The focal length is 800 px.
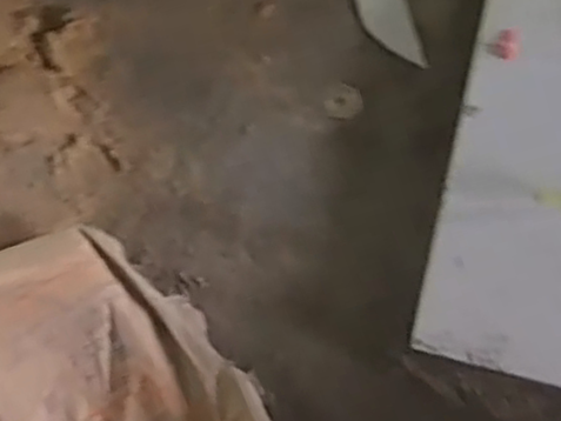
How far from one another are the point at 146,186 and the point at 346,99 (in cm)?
49.8

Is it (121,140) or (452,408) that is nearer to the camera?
(452,408)

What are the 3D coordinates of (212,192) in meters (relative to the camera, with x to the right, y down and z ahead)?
(-0.157, -0.038, 1.820)

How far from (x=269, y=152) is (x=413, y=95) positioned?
342 mm

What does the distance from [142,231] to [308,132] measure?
0.44m

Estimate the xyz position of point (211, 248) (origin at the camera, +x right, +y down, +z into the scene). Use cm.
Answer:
(-15.5, 8.7, 175.5)

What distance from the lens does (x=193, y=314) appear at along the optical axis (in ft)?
5.25

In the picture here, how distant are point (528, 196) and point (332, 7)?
712mm

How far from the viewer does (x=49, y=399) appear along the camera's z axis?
145.9cm

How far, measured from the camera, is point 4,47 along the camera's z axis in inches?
74.17

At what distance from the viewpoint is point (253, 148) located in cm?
186.6

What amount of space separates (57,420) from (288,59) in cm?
102.7

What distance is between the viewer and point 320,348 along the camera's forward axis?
1.64 m

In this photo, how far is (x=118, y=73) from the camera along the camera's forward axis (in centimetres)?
198.4

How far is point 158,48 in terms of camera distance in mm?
2099

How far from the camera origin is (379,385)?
1.60m

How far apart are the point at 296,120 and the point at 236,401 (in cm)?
70.1

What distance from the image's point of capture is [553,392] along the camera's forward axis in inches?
60.56

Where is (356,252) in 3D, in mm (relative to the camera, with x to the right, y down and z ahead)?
(160, 92, 1699)
